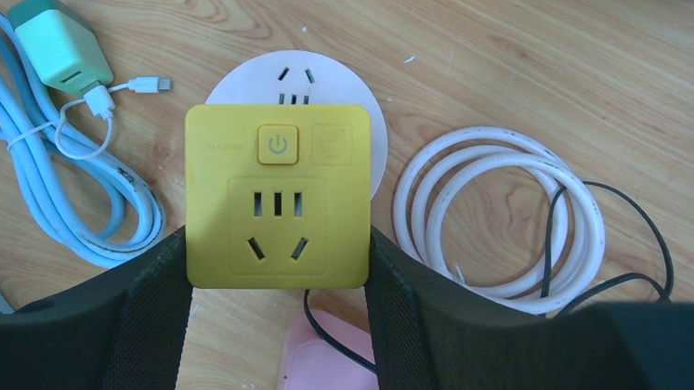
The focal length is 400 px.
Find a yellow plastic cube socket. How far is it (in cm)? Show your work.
Pixel: (276, 159)
Edge pixels: (186, 196), (369, 196)
Apparent size = 369 - 186 = 183 px
Real size ≈ 5.7 cm
Depth = focal length · real size / apparent size = 400 · 5.7 / 183 = 12.5 cm
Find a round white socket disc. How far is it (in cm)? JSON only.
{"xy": [287, 73], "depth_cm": 20.7}
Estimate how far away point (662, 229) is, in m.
0.215
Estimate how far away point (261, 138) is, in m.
0.123
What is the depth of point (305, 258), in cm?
12.6
